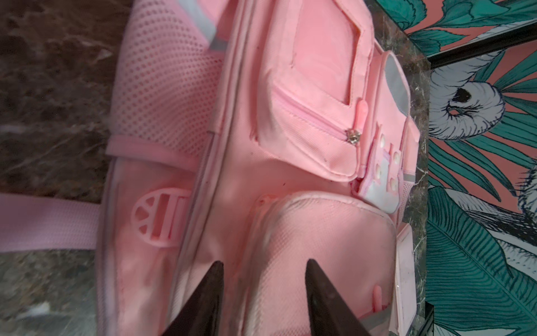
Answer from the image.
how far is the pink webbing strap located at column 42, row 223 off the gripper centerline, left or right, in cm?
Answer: Just about 12.2 centimeters to the left.
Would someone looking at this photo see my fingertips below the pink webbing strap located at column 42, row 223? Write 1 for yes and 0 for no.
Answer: 1.
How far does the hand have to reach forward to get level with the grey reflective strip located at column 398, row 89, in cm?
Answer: Estimated 19.2 centimeters.
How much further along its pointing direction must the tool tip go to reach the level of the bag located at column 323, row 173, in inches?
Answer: About 2.4 inches, forward only.
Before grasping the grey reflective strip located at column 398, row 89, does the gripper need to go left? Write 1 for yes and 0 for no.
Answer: 0
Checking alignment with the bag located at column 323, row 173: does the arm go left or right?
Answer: Right, judging by the image.
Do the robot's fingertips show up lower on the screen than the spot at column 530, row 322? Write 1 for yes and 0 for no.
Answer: 0.
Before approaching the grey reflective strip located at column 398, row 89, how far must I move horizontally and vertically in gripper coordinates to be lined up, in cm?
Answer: Move the gripper 17.7 centimeters to the right and 5.7 centimeters up.
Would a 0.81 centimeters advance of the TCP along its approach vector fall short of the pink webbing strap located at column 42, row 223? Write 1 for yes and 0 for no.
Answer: 1
